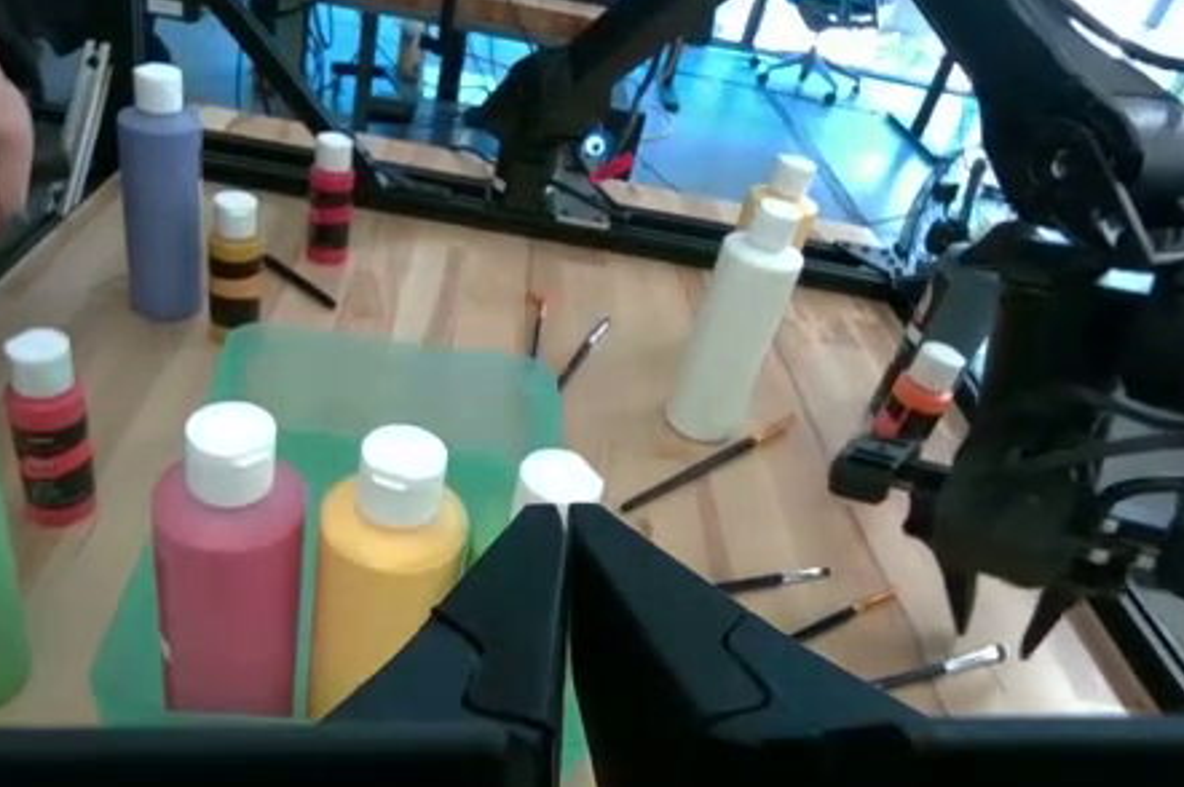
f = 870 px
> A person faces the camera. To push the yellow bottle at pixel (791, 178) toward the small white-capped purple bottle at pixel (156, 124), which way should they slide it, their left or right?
Right
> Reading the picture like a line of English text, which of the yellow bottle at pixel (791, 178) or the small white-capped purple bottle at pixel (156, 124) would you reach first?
The small white-capped purple bottle
